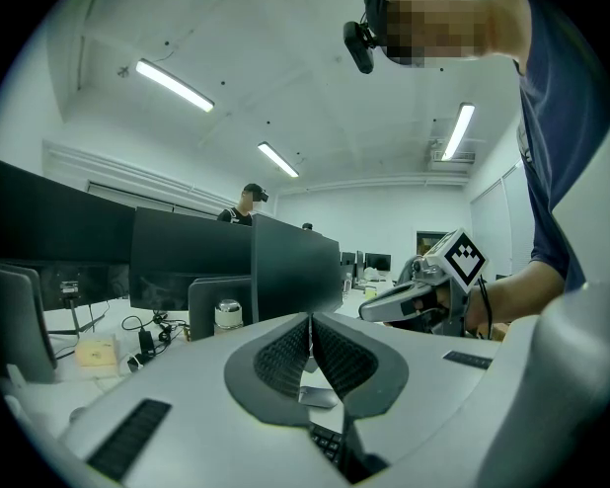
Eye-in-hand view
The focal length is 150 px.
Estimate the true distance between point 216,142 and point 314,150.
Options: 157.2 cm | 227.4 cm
227.4 cm
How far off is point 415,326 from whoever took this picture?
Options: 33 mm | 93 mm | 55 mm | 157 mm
157 mm
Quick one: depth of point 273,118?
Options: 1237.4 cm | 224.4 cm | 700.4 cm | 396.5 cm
224.4 cm
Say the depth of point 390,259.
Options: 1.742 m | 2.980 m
2.980 m
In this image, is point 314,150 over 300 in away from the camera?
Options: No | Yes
No
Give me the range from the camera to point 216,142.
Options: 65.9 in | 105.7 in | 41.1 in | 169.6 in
105.7 in
